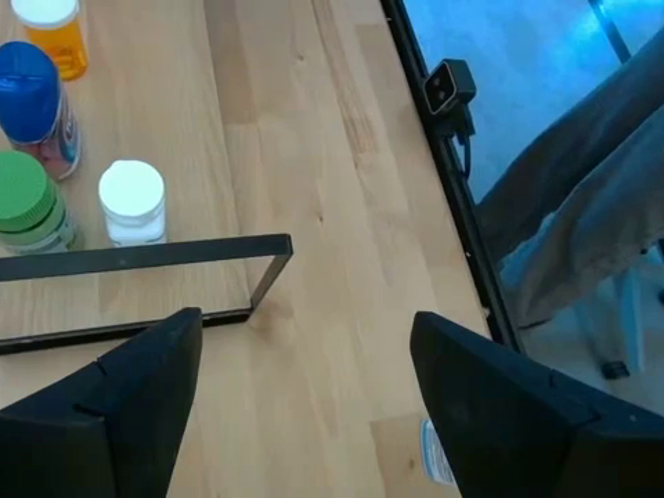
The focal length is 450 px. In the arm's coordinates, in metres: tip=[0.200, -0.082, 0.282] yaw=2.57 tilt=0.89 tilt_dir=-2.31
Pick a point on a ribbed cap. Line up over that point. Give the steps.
Ribbed cap: pixel (10, 192)
Going straight down, the gripper lands at: (212, 457)
Gap right in the image: about -0.134 m
Gap up in the image: about 0.116 m
Image right, in the arm's axes = (cos(yaw), sin(yaw)) = (cos(2.57), sin(2.57)) = (-0.841, 0.541)
Image up, in the arm's axes = (-sin(yaw), cos(yaw)) = (-0.541, -0.841)
Move = gap right * image right + gap up * image up = -0.134 * (-0.841, 0.541) + 0.116 * (-0.541, -0.841) = (0.050, -0.170) m
Goal = tip + move = (0.200, -0.082) + (0.050, -0.170) = (0.250, -0.252) m
Distance to move = sqrt(0.050^2 + (-0.170)^2) = 0.177 m
Lined up before moving (within 0.02 m)? 0.177 >= 0.02, so no
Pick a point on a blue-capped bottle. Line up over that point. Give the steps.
Blue-capped bottle: pixel (25, 90)
Going straight down, the gripper lands at: (212, 457)
Gap right in the image: about -0.141 m
Gap up in the image: about 0.188 m
Image right, in the arm's axes = (cos(yaw), sin(yaw)) = (cos(2.57), sin(2.57)) = (-0.841, 0.541)
Image up, in the arm's axes = (-sin(yaw), cos(yaw)) = (-0.541, -0.841)
Move = gap right * image right + gap up * image up = -0.141 * (-0.841, 0.541) + 0.188 * (-0.541, -0.841) = (0.017, -0.234) m
Goal = tip + move = (0.200, -0.082) + (0.017, -0.234) = (0.217, -0.316) m
Distance to move = sqrt(0.017^2 + (-0.234)^2) = 0.235 m
Lined up before moving (within 0.02 m)? 0.235 >= 0.02, so no
